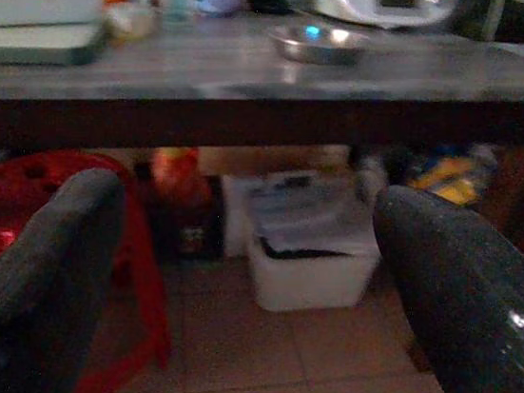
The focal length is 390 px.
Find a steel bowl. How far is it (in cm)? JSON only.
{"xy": [328, 49], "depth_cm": 52.3}
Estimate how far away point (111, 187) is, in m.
0.090
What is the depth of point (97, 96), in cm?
42.5
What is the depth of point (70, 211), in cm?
7.5
